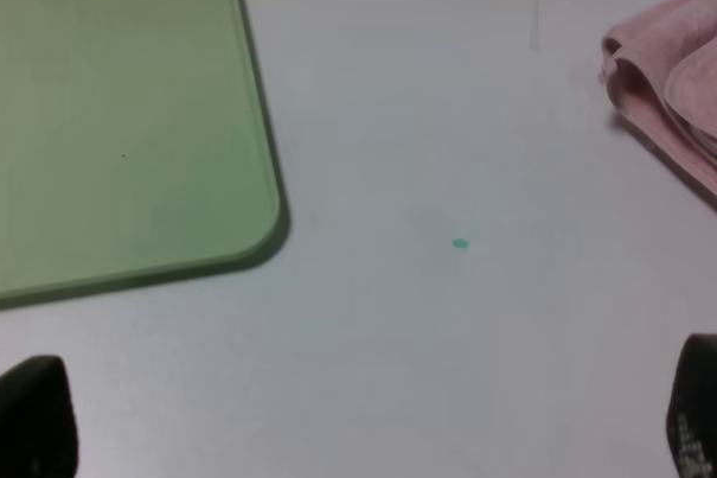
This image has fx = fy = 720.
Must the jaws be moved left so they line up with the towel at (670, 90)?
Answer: no
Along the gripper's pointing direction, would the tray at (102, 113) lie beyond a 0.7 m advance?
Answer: no
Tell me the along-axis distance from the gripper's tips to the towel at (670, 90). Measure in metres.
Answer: 0.315 m
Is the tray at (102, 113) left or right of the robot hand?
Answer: left
